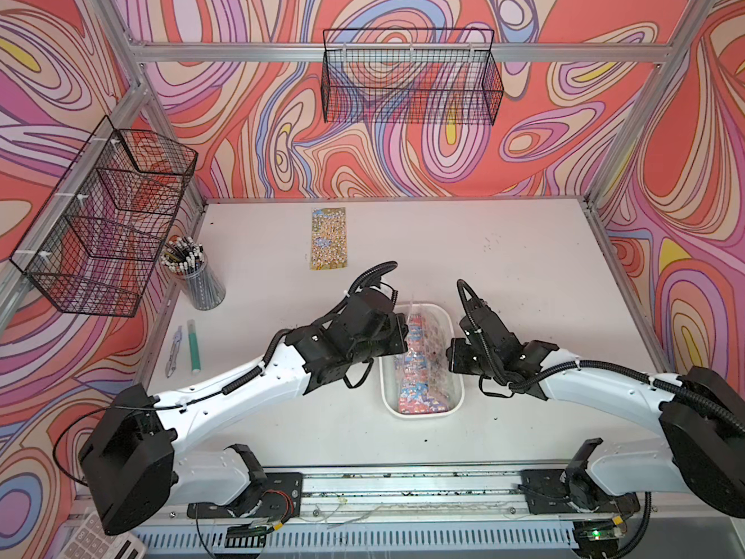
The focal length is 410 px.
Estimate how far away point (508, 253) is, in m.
1.10
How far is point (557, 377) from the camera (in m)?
0.58
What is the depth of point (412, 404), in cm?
81.8
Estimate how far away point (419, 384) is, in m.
0.84
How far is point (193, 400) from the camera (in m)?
0.45
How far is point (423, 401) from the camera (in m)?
0.82
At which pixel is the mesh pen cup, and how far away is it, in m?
(206, 296), 0.960 m
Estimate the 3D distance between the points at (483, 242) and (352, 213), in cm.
38.0
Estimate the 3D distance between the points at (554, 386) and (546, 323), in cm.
41.2
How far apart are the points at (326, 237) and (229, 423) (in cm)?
69.4
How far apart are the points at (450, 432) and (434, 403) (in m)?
0.07
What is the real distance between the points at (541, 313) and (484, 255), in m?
0.20
